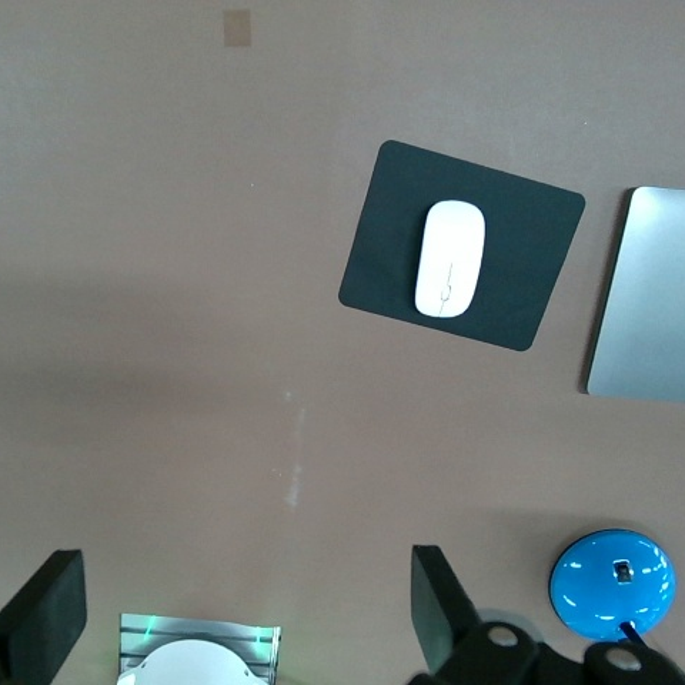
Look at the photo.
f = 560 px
<question>vertical offset, wrist-cam image, gripper line to the mouse @ (454, 227)
In millimetres, please. Leave out the unit. Count down as positive.</question>
<answer>-144</answer>
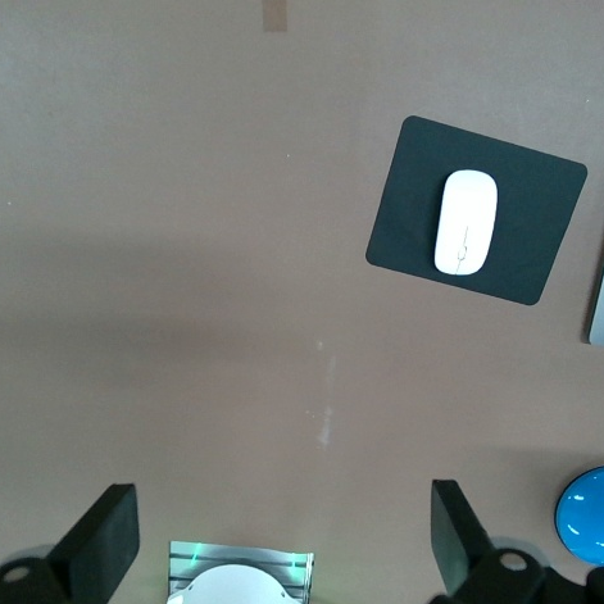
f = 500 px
<question>vertical offset, wrist-cam image, gripper line to the mouse
In millimetres, please. Leave out the unit. Positive means down.</question>
<answer>-144</answer>
